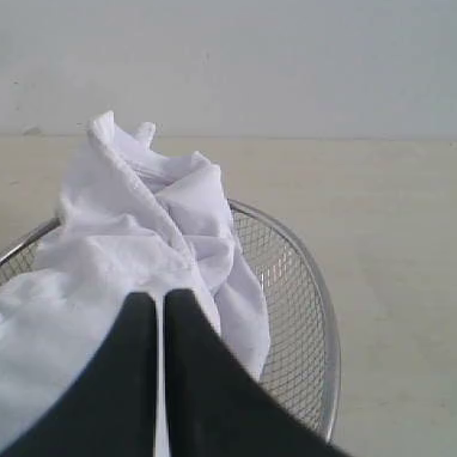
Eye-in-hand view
The approach-axis offset between the TCP and the bunched T-shirt located at x=128, y=248 is 8.9 inches.
With respect to the gripper tips, the lateral displacement of the bunched T-shirt located at x=128, y=248 is 0.7 inches left.
Taken left-right from the claw, the basket located at x=300, y=284 is located 4.3 inches right.
To be level with the basket located at x=300, y=284, the gripper must still advance 11.3 inches.
